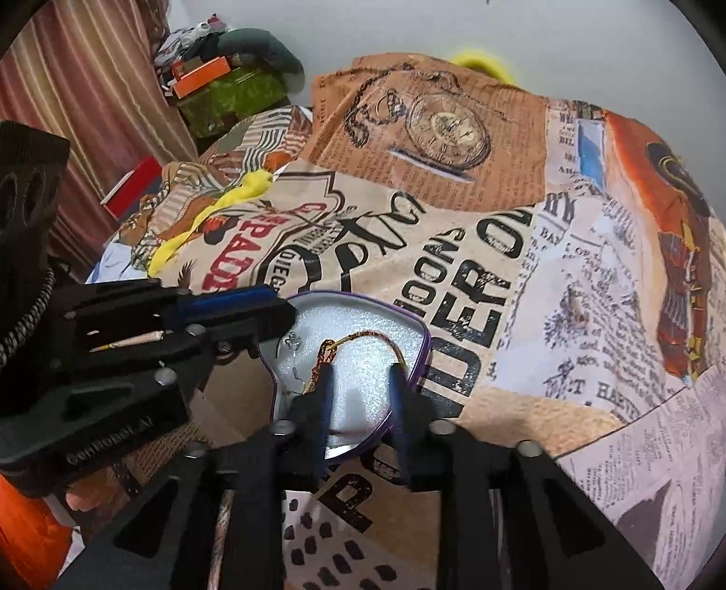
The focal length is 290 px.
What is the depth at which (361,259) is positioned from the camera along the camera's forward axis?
0.23 m

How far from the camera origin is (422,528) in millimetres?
95

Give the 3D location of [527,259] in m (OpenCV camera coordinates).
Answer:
(0.126, -0.028, 0.195)

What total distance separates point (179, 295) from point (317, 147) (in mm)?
327

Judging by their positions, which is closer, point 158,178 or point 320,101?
point 320,101

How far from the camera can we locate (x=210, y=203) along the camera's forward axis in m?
0.62

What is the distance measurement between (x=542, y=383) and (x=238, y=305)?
0.537 feet

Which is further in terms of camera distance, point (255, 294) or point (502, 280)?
point (502, 280)

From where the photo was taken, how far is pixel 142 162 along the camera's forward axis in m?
0.77

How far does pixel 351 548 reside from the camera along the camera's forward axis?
0.09m

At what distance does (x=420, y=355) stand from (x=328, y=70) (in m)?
1.51

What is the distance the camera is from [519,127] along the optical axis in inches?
14.28

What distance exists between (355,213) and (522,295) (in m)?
0.21

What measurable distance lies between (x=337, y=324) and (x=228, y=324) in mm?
74

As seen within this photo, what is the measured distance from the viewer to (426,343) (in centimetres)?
14.5

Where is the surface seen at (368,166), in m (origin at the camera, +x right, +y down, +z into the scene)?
(0.007, -0.168, 0.352)

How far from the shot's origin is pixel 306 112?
2.278 ft

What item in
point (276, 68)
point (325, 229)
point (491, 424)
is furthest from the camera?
point (276, 68)

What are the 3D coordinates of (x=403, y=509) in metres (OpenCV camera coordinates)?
(0.020, 0.101, 0.108)

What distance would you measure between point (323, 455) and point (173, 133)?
1.81 meters

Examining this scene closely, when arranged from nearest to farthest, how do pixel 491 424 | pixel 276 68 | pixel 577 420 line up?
pixel 577 420 < pixel 491 424 < pixel 276 68

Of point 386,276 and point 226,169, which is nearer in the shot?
point 386,276

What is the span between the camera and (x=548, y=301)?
0.553 ft
